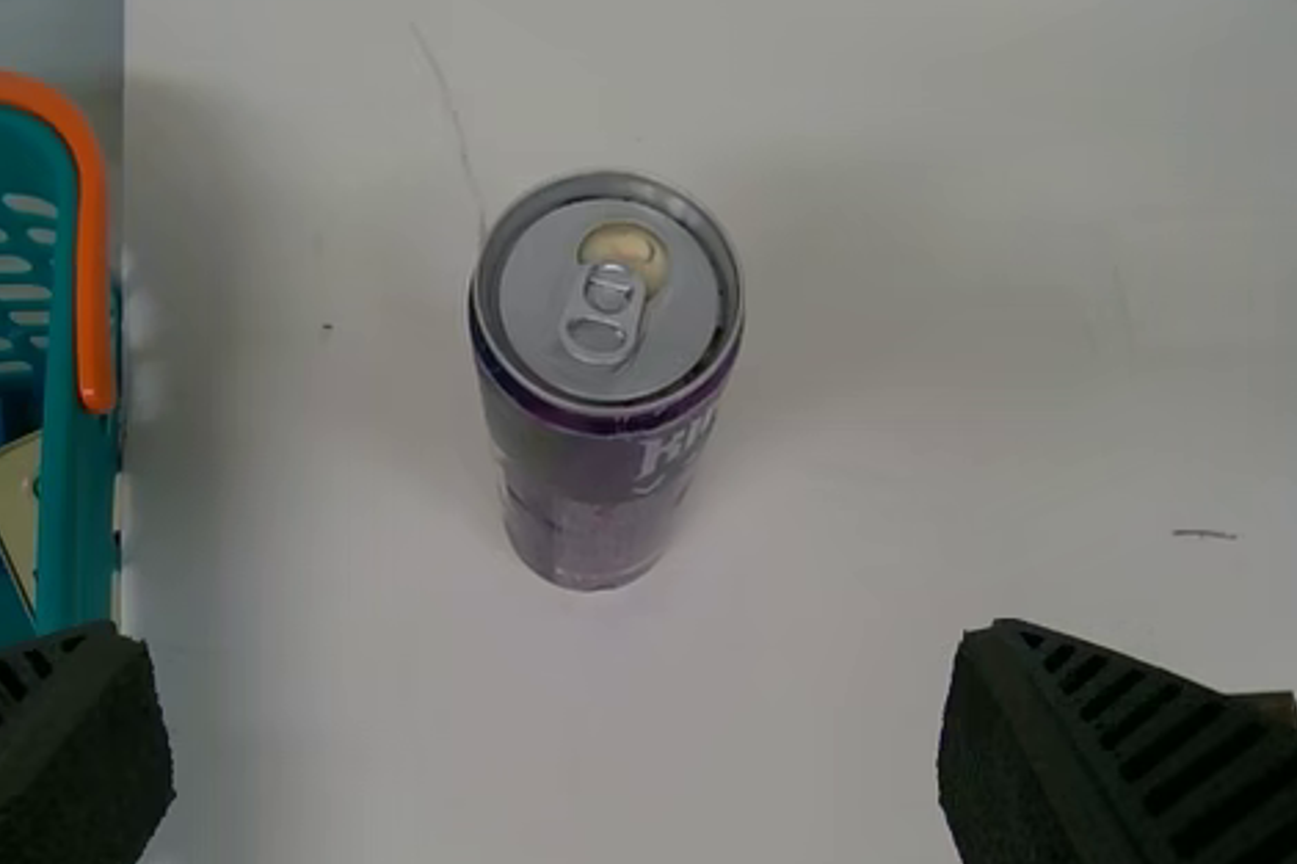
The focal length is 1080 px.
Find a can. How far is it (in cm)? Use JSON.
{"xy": [608, 313], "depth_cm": 22.0}
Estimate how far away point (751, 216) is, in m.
0.391
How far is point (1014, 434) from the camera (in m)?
0.376
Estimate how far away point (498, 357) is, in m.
0.219
